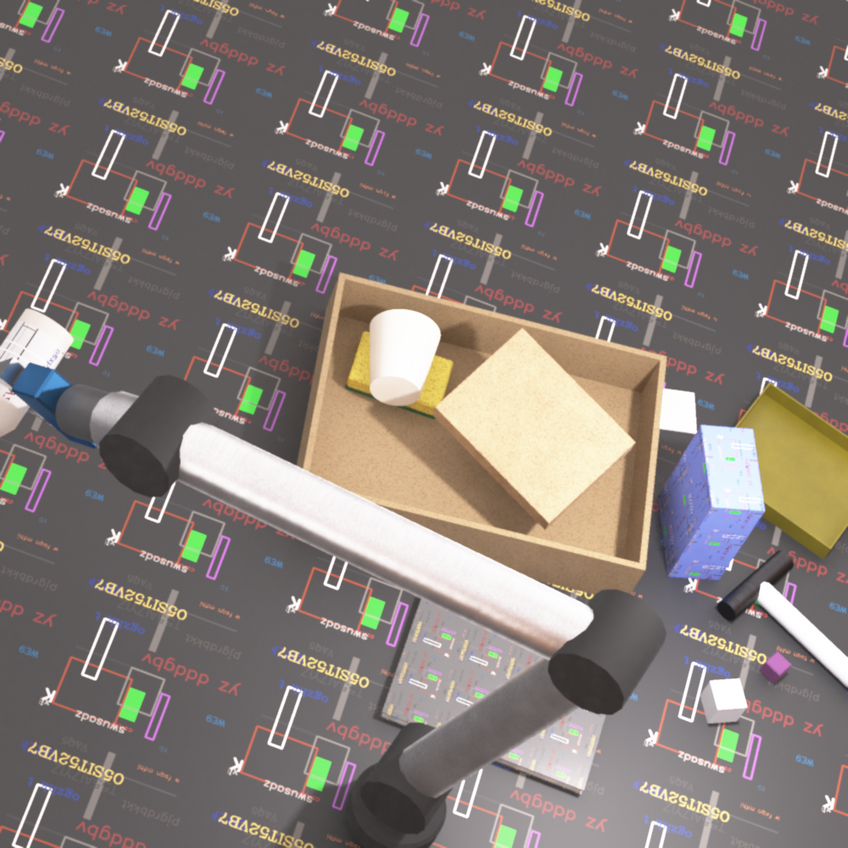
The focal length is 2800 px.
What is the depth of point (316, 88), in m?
3.503
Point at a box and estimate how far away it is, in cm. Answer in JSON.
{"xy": [711, 502], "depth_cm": 311.2}
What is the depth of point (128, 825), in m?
2.906
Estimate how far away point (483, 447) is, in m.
3.158
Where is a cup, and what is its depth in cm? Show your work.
Position in the image: (400, 355)
Edge pixels: (404, 309), (404, 404)
Size in the image = 404 - 309 = 95 px
Actual size ≈ 11.0 cm
Depth = focal length · actual size / size in the image = 2800 · 11.0 / 95 = 324.2 cm
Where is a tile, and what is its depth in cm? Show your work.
Position in the image: (678, 411)
Edge pixels: (661, 409), (695, 413)
Size in the image = √((695 - 661)² + (413 - 409)²) = 34 px
Actual size ≈ 4.2 cm
Depth = focal length · actual size / size in the image = 2800 · 4.2 / 34 = 345.9 cm
